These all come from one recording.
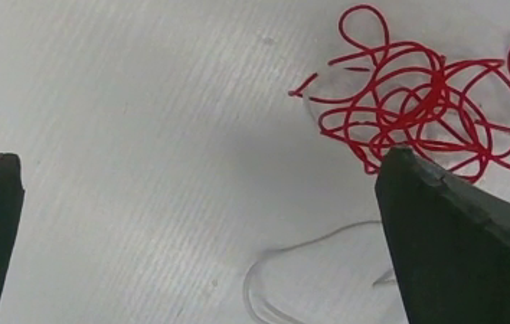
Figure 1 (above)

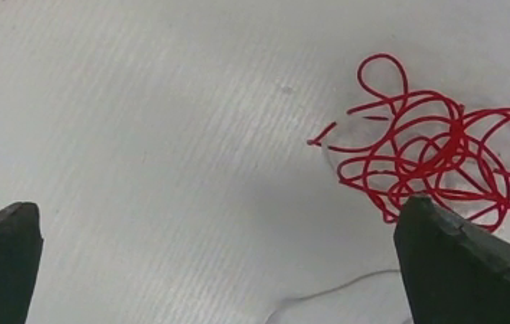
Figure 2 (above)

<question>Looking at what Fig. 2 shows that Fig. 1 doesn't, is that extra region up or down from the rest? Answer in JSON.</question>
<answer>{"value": "up"}</answer>
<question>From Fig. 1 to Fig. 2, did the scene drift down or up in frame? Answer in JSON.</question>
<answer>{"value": "down"}</answer>
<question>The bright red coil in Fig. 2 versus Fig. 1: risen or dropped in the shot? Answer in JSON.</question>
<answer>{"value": "dropped"}</answer>
